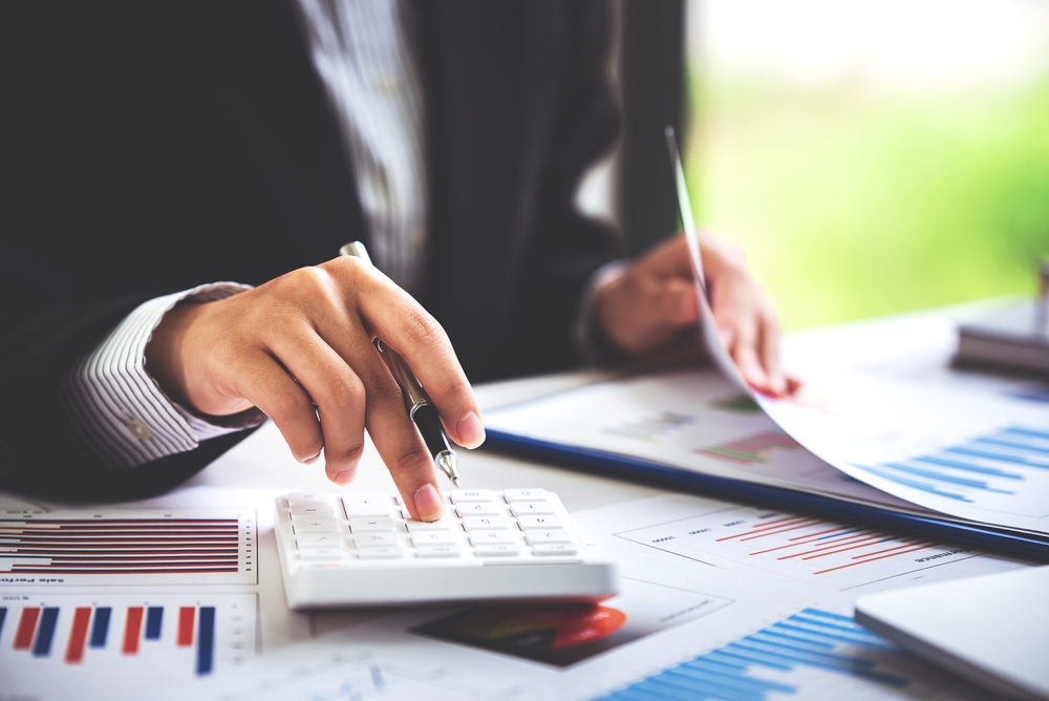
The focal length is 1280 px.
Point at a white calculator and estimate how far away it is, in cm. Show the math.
Location: (433, 552)
Opposite edges: (279, 546), (613, 565)
Size in the image = √((613 - 279)² + (565 - 546)²) = 335 px
Actual size ≈ 13.0 cm
Distance = focal length · actual size / size in the image = 1280 · 13.0 / 335 = 49.7 cm
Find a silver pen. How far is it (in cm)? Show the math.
Location: (412, 393)
Opposite edges: (347, 243), (456, 485)
Size in the image = √((456 - 347)² + (485 - 243)²) = 265 px
Actual size ≈ 11.5 cm
Distance = focal length · actual size / size in the image = 1280 · 11.5 / 265 = 55.5 cm
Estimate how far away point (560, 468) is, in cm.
66.8
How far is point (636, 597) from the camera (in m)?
0.503
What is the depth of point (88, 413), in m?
0.616
